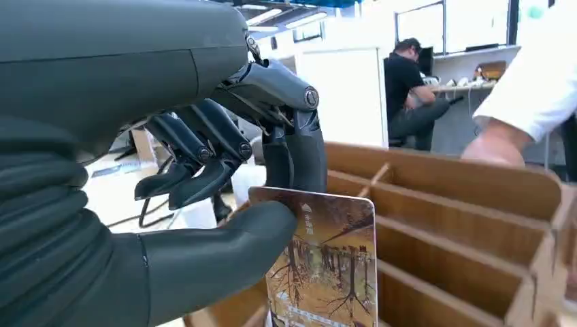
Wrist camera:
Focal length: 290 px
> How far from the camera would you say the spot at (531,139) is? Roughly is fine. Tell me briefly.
That's 0.47 m.
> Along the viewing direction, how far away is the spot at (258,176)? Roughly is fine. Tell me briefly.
About 0.37 m from the camera.
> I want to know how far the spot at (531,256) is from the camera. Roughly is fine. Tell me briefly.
Somewhere near 0.12 m.
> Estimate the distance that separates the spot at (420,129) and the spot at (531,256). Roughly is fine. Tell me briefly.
Looks like 1.74 m.
